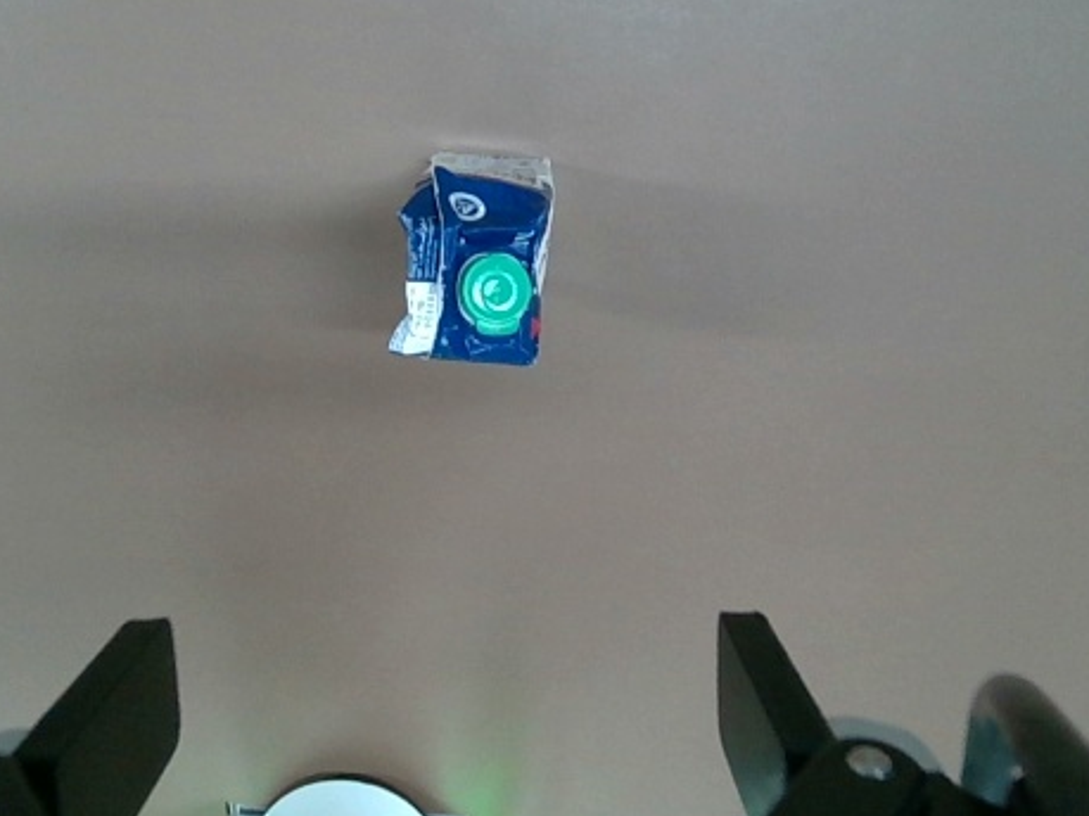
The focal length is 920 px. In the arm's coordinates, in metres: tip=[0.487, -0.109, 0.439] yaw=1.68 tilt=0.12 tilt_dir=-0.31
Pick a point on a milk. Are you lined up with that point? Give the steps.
Milk: pixel (480, 288)
Spot straight below the gripper: (503, 312)
Error right in the picture ~ -0.010 m
Error up in the picture ~ 0.011 m
Picture right, in the arm's axes = (cos(yaw), sin(yaw)) = (cos(1.68), sin(1.68)) = (-0.109, 0.994)
Picture up, in the arm's axes = (-sin(yaw), cos(yaw)) = (-0.994, -0.109)
Move = error right * picture right + error up * picture up = -0.010 * (-0.109, 0.994) + 0.011 * (-0.994, -0.109) = (-0.010, -0.011) m
New position = tip + move = (0.487, -0.109) + (-0.010, -0.011) = (0.477, -0.120) m
Distance to move = sqrt((-0.010)**2 + (-0.011)**2) = 0.015 m
Lined up (within 0.02 m)? 0.015 < 0.02, so yes
